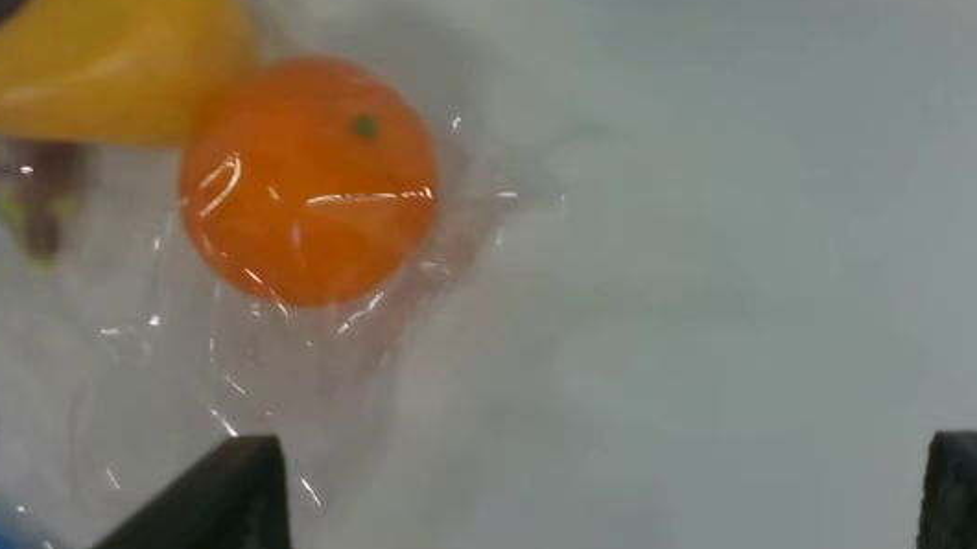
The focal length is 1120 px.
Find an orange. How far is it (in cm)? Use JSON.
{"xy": [308, 175], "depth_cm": 32.2}
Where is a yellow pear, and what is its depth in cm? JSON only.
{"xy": [131, 30], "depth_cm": 34.4}
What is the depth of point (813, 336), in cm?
35.5
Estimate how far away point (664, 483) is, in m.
0.34
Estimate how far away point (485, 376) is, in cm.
36.1
